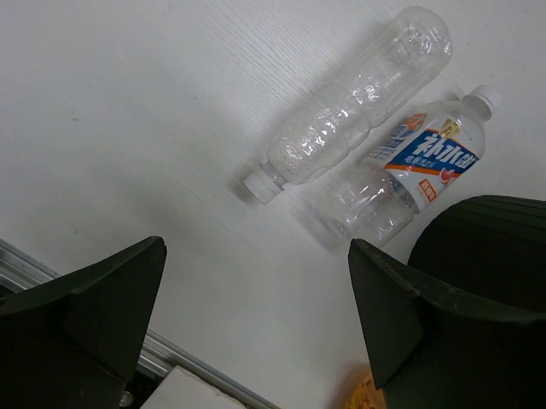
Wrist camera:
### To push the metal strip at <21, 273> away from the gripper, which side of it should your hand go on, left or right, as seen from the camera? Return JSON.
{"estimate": "right"}

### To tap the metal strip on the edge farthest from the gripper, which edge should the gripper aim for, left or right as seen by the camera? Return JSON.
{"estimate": "left"}

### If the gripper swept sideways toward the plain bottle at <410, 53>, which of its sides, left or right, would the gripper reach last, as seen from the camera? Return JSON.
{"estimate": "right"}

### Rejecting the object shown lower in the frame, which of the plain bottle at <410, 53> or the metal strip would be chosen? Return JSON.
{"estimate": "the plain bottle"}

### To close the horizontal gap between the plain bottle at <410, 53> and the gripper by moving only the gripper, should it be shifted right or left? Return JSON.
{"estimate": "right"}

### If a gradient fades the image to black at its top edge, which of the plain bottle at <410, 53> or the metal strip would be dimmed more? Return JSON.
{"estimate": "the plain bottle"}

